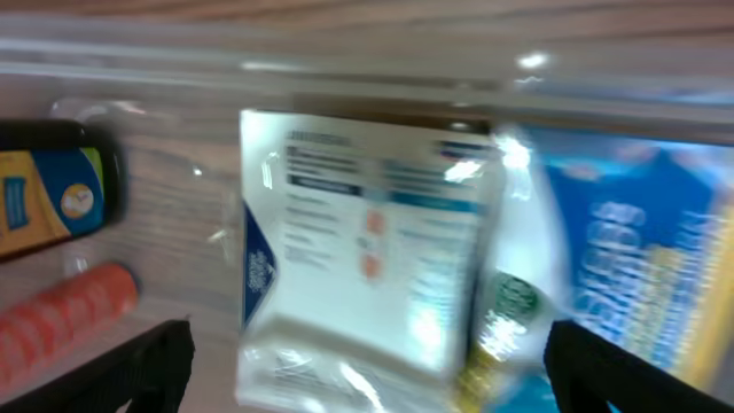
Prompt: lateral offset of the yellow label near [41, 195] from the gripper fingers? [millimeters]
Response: Should be 129 mm to the left.

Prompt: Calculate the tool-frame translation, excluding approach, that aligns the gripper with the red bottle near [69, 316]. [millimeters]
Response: You'd move 125 mm to the left and 36 mm down.

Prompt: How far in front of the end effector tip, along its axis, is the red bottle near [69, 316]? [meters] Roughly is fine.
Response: It's 0.05 m.

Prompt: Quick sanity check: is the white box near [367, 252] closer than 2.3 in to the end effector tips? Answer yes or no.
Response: Yes.

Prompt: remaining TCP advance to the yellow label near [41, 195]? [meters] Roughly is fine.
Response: Approx. 0.06 m.

